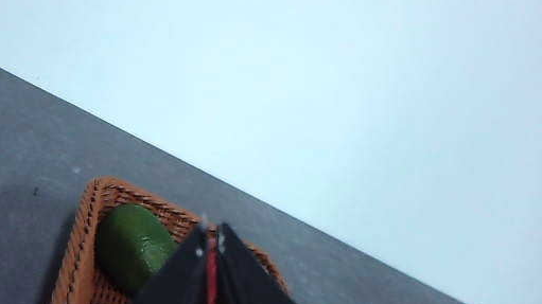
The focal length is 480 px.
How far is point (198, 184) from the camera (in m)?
0.728
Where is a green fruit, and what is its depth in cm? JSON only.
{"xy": [135, 245], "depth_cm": 37.1}
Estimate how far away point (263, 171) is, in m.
0.804
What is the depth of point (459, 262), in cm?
92.3
